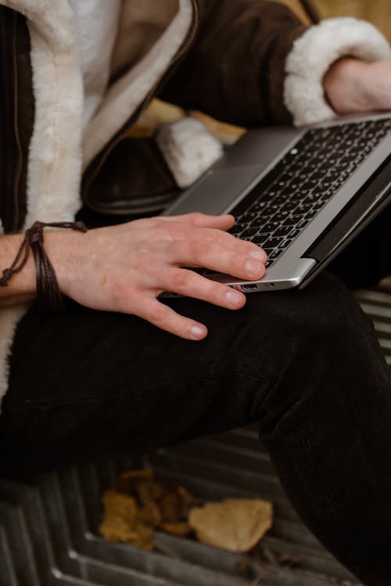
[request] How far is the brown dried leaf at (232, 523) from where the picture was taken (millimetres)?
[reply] Its depth is about 1046 millimetres.
